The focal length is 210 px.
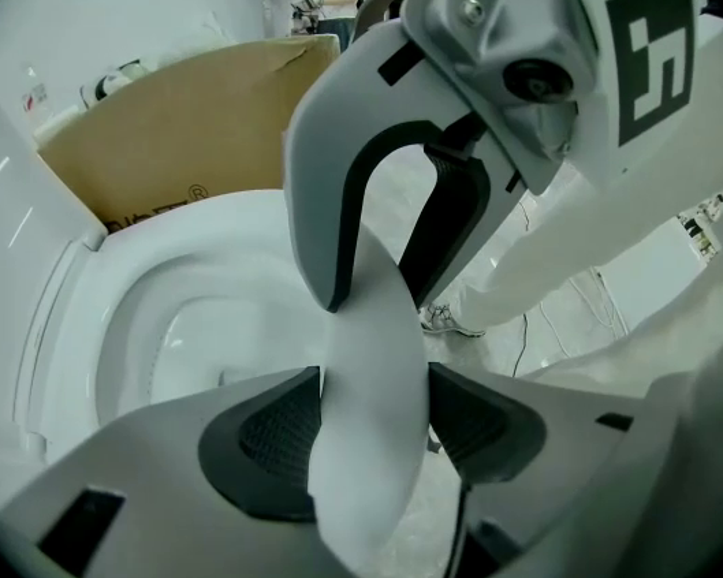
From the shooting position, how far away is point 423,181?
3.546ft

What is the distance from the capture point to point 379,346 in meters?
0.074

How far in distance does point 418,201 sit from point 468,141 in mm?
1020

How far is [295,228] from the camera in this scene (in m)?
0.081

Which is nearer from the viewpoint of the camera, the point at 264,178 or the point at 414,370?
the point at 414,370

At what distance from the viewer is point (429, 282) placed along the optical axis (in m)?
0.119

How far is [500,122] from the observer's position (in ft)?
0.201

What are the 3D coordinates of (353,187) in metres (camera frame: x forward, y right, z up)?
(0.075, -0.003, 0.039)

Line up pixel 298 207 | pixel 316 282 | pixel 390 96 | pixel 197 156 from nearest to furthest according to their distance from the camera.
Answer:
pixel 390 96 < pixel 298 207 < pixel 316 282 < pixel 197 156

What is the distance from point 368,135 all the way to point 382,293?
0.202ft

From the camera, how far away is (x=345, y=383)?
0.068 meters

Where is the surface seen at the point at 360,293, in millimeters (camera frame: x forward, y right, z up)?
(90, -1, -2)

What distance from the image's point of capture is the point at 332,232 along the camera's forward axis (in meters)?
0.087

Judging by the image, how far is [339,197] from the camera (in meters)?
0.076

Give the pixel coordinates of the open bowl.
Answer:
[176, 314]

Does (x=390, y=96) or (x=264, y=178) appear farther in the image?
(x=264, y=178)

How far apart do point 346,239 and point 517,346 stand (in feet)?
2.832
